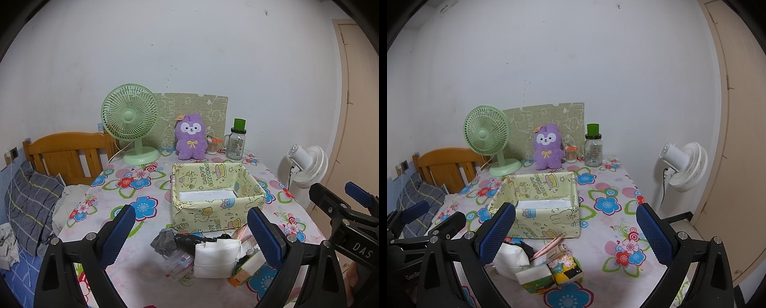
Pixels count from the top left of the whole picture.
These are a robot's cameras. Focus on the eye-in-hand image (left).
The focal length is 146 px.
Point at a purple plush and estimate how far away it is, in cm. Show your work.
Location: (191, 137)
Opposite edges: (176, 138), (205, 136)
Span in pixels = sqrt((205 - 176)^2 + (138 - 136)^2) = 29 px
True span ≈ 12.6 cm
Depth = focal length * true span / span in pixels = 146 * 12.6 / 29 = 63.4 cm
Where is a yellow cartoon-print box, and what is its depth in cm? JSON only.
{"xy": [218, 208], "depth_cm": 26.1}
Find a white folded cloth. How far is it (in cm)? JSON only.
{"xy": [217, 259], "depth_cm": 18.0}
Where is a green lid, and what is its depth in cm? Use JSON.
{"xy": [239, 124], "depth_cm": 59.1}
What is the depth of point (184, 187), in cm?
40.6
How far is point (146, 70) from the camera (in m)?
0.560
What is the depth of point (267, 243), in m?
0.072
